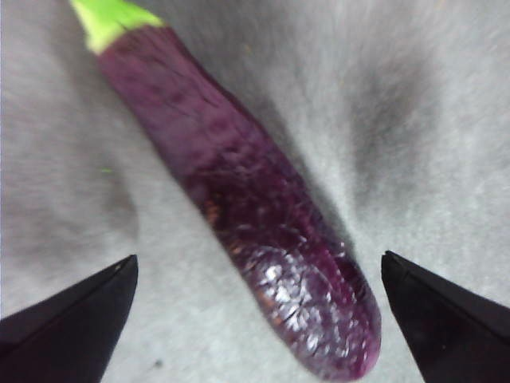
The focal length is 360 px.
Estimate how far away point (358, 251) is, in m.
0.167
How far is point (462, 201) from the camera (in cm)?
16.7
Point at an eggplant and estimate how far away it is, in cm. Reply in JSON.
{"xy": [311, 289], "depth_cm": 12.3}
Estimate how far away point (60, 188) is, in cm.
14.7
